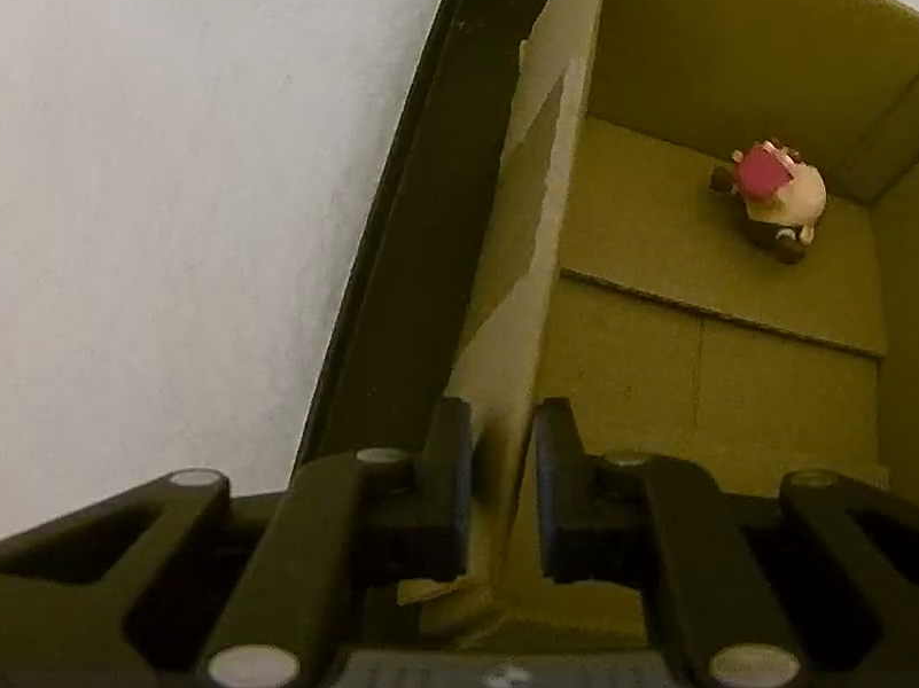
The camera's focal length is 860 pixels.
Looking at the picture, what's the actual width of the brown-haired figurine near column 778, row 193? Answer in cm. Format: JSON
=> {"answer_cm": 2.9}
